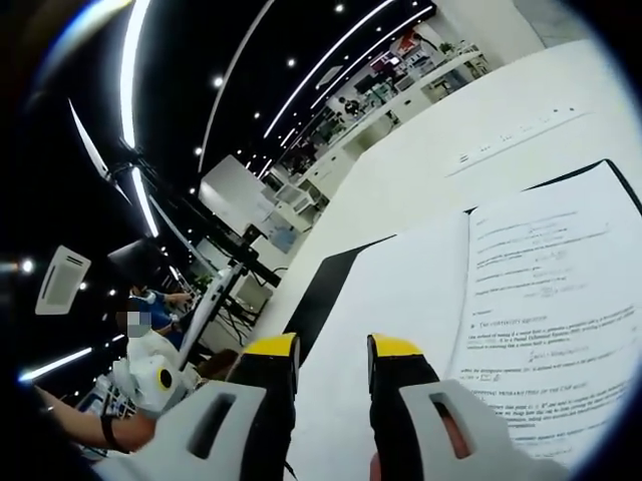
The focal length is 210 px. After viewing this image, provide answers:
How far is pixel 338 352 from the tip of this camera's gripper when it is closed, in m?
0.10

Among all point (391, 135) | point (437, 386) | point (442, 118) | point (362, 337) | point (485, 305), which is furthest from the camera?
point (391, 135)

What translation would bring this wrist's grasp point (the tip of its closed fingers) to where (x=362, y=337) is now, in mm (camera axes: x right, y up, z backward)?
(30, -32, -75)

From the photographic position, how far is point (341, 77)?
14.210ft

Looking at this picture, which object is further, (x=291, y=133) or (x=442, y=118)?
(x=291, y=133)

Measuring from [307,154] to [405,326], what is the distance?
5005 millimetres

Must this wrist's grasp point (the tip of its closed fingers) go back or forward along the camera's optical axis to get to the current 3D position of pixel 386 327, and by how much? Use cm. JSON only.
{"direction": "forward", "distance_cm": 6.0}

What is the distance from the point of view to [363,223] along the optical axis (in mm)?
400

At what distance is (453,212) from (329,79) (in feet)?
19.68

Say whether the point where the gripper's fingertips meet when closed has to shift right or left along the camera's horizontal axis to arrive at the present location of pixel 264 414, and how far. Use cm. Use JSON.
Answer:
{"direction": "left", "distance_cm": 2.2}

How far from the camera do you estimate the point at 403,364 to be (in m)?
0.08

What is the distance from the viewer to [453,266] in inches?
6.59

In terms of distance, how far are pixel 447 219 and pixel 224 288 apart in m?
0.40

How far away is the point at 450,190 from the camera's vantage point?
0.25 metres

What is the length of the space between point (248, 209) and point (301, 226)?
1.31 meters

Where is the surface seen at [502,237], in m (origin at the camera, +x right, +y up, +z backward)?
(0.147, 0.006, -0.136)

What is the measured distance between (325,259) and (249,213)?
399.7cm

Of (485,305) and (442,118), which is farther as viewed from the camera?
(442,118)

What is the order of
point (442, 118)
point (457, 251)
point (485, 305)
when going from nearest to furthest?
1. point (485, 305)
2. point (457, 251)
3. point (442, 118)

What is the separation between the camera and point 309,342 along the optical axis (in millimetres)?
267

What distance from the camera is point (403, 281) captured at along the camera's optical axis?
0.694ft

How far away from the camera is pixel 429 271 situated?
0.19 metres

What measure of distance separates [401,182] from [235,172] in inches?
184.01

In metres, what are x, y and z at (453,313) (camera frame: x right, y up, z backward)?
(0.097, -0.053, -0.138)

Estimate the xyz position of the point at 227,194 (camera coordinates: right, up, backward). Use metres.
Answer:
(-2.110, 1.048, -3.957)

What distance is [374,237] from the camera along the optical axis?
331mm

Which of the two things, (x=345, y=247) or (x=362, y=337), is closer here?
(x=362, y=337)
